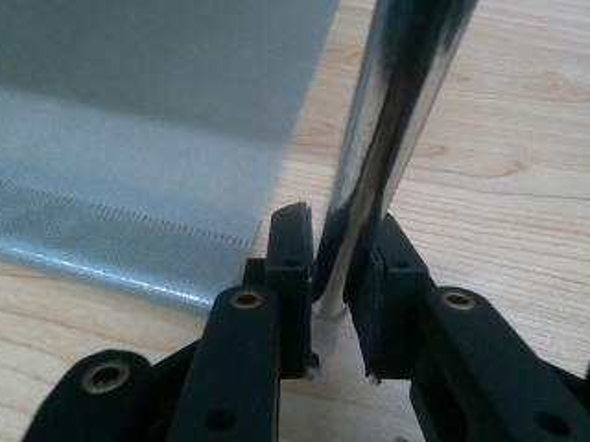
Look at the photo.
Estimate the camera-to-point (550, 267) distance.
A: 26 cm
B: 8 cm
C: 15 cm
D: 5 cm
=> C
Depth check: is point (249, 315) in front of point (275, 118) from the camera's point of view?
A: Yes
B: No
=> A
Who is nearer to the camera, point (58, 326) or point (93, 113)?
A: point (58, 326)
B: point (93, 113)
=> A
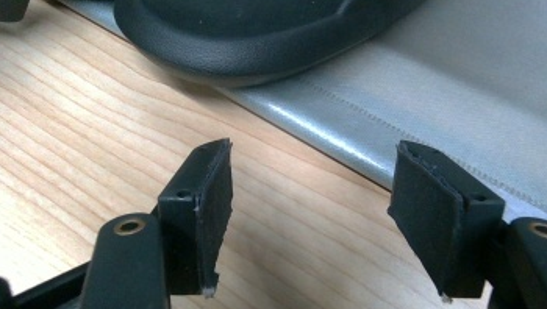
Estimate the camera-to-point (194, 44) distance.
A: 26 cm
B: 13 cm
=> B
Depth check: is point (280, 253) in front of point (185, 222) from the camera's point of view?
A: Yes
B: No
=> B
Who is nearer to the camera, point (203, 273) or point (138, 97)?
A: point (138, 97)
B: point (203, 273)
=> B
